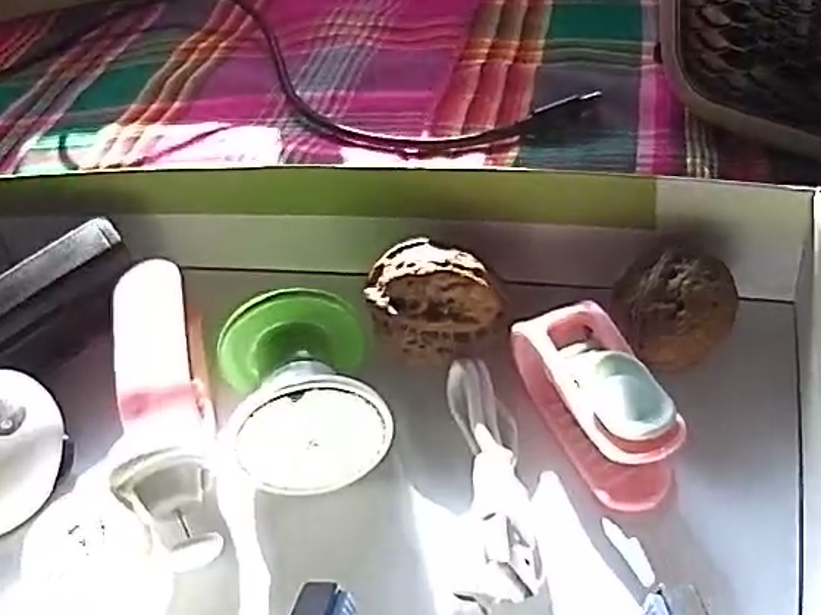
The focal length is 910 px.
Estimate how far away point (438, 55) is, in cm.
32.2
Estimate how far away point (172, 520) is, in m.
0.18
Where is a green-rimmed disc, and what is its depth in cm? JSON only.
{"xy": [304, 320], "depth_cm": 19.0}
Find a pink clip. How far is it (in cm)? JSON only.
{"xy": [589, 386], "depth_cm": 17.5}
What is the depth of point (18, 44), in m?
0.40
